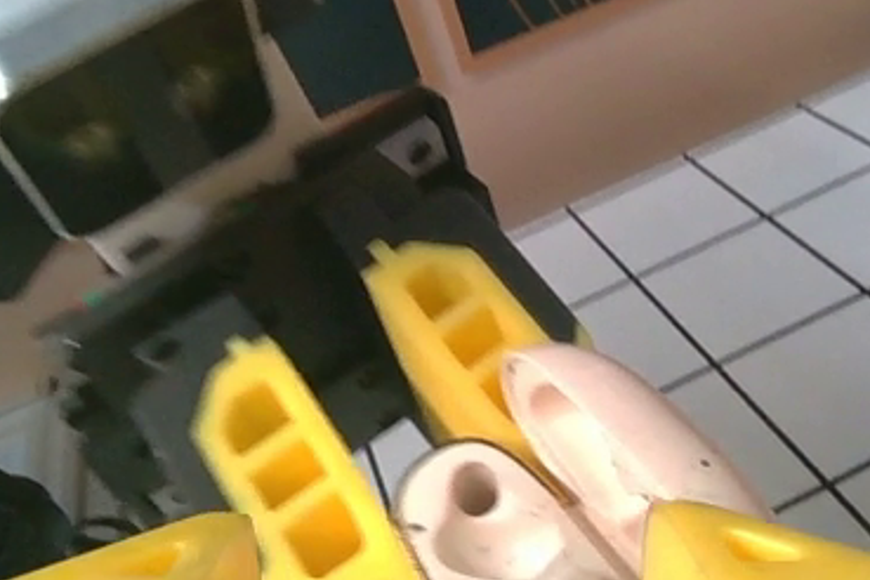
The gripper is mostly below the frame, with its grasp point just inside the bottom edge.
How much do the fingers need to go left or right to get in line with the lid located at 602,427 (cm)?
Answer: 2 right
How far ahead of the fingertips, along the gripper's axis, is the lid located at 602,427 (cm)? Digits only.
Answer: 3
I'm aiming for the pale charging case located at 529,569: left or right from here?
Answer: right
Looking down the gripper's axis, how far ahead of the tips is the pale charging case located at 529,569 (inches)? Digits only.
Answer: 1
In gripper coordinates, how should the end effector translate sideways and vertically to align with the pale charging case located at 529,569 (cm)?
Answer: 1 right and 3 down
